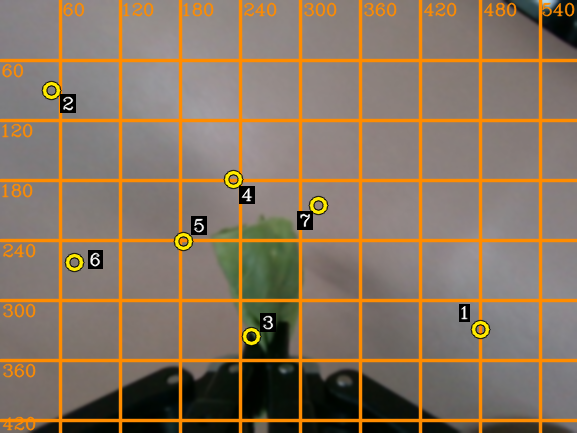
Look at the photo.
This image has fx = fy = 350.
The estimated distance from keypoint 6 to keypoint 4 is 18.0 centimeters.
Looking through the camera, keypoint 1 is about 32.5 centimeters away.
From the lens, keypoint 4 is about 32.7 centimeters away.
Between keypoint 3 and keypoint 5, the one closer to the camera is keypoint 3.
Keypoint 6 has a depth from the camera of 34.1 centimeters.
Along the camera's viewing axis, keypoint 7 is 32.4 centimeters out.
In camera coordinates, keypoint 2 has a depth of 33.0 centimeters.
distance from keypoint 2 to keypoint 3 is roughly 33.0 centimeters
